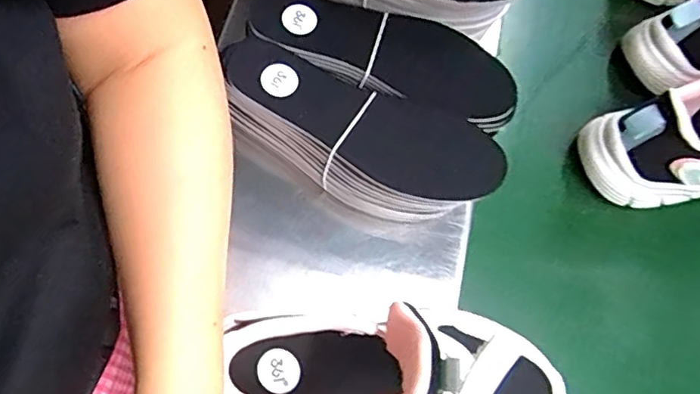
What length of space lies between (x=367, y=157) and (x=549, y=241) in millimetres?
183

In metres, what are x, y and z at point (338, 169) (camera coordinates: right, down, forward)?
(-0.011, -0.021, 0.411)

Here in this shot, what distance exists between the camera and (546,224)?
0.50 m

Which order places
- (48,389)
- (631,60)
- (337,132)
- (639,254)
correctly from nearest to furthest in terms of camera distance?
(48,389) < (337,132) < (639,254) < (631,60)

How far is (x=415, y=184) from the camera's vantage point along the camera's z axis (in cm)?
39.9

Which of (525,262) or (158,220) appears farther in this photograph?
(525,262)

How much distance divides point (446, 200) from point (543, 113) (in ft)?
0.64

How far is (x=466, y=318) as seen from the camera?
16.12 inches

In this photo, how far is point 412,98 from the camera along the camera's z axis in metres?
0.43

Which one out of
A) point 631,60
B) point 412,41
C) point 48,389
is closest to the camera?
point 48,389

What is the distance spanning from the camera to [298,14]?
439mm

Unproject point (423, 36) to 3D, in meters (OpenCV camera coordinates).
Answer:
(0.055, -0.128, 0.457)

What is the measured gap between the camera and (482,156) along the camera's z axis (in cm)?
42.2

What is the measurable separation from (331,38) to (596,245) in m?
0.27

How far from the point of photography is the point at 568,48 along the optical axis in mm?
574

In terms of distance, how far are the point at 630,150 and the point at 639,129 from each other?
0.103 ft

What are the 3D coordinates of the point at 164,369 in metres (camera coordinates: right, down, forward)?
(-0.081, 0.074, 0.234)

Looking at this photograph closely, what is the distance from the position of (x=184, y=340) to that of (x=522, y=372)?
0.752 feet

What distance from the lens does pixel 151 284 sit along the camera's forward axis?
0.24m

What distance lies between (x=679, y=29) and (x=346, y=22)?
268 mm

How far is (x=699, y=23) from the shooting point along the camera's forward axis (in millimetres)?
492

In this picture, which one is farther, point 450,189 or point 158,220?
point 450,189

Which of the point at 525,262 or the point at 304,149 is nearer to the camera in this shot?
the point at 304,149
